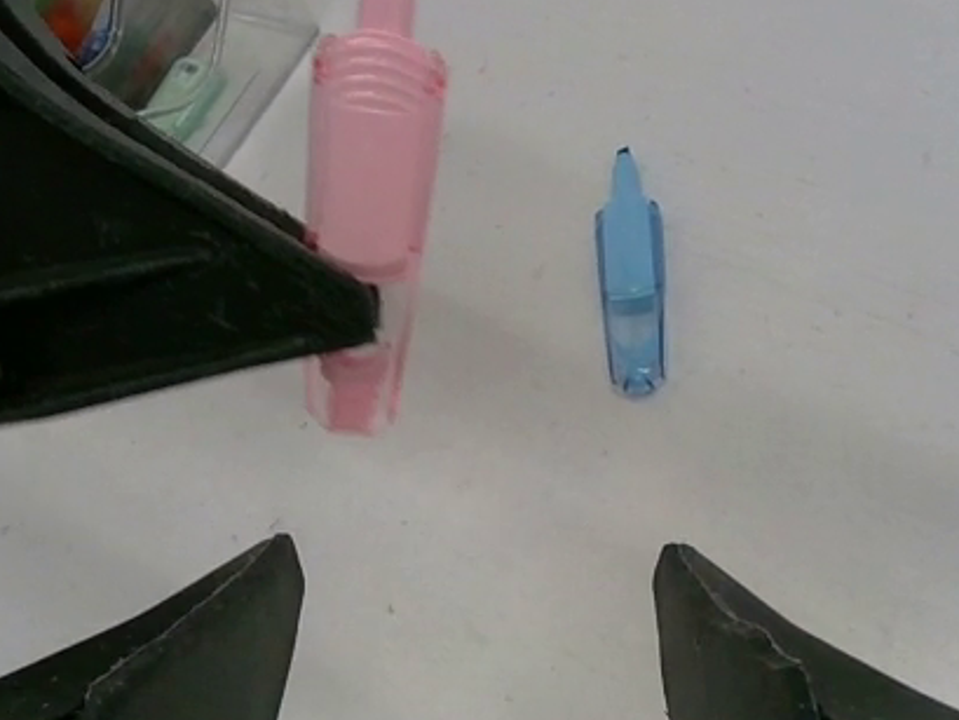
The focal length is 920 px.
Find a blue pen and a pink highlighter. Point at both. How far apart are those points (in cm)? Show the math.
Blue pen: at (631, 226), depth ≈ 36.7 cm
Pink highlighter: at (381, 85), depth ≈ 18.1 cm
Gap across the image ≈ 7.6 cm
Depth gap = 36.7 − 18.1 = 18.6 cm
Distance = √(gap across the image² + depth gap²) = √(7.6² + 18.6²) = 20.1 cm
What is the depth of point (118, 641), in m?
0.101
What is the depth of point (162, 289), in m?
0.183
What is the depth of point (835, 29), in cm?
39.0
